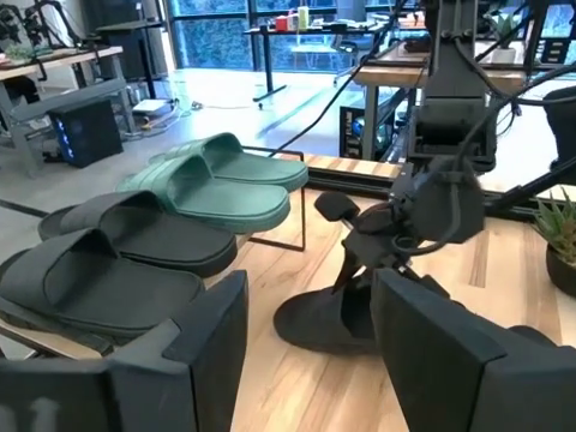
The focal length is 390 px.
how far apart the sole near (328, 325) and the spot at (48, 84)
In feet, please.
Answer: About 13.1 ft
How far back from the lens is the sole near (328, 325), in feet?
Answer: About 1.6 ft
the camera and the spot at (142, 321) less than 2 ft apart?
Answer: Yes
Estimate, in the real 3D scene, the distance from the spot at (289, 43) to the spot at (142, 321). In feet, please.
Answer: About 16.9 ft
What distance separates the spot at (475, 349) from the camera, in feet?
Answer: About 0.2 ft
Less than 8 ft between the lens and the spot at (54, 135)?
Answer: No
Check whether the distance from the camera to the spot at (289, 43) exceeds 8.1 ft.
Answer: Yes
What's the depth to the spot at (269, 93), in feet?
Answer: About 15.6 ft
